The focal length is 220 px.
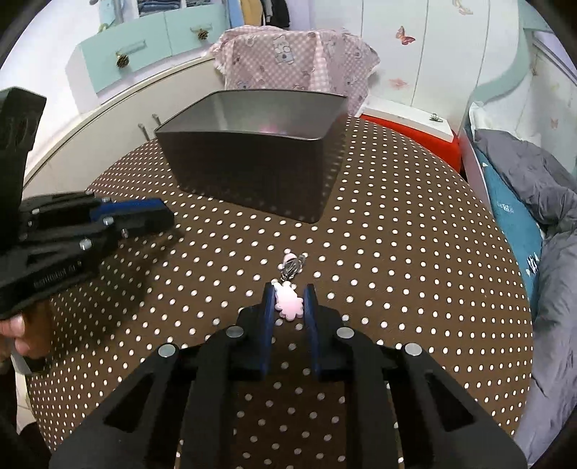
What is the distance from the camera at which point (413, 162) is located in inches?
7.94

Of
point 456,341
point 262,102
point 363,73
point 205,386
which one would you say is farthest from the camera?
point 363,73

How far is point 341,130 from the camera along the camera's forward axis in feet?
0.53

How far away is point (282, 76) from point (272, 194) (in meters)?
0.85

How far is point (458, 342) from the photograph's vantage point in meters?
0.10

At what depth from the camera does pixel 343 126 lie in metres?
0.16

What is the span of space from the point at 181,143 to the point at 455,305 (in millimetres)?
230

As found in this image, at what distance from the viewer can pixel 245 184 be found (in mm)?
157

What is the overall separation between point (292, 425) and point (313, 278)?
0.09 meters

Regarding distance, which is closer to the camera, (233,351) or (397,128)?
(233,351)

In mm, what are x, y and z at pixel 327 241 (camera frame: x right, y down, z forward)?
(28, 4, 153)

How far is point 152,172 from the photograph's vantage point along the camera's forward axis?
22.7 centimetres

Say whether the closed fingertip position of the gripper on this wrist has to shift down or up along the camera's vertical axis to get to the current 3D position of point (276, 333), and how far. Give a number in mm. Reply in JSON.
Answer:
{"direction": "down", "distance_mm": 19}

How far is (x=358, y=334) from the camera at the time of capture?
0.07 m

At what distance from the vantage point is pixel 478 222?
0.506 ft

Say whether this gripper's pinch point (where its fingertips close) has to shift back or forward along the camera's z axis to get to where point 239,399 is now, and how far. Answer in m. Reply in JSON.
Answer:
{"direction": "back", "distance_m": 0.035}

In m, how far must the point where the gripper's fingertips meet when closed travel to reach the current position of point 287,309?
0.01

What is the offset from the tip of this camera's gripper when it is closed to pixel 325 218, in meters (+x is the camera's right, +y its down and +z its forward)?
(0.027, -0.049, 0.037)

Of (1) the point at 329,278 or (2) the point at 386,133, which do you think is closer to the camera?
(1) the point at 329,278

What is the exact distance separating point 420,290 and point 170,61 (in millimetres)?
1082

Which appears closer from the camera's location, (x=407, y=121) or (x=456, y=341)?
(x=456, y=341)

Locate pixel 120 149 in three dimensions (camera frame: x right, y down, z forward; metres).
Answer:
(-0.565, -0.291, 0.559)

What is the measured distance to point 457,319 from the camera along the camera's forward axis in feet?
0.36

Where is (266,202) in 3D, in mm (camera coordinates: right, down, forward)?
(-15, -25, 164)

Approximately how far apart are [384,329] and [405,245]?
65 millimetres

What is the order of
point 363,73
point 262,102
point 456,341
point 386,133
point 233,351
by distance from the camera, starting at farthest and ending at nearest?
point 363,73 → point 386,133 → point 262,102 → point 456,341 → point 233,351

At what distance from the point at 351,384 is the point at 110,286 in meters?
0.18
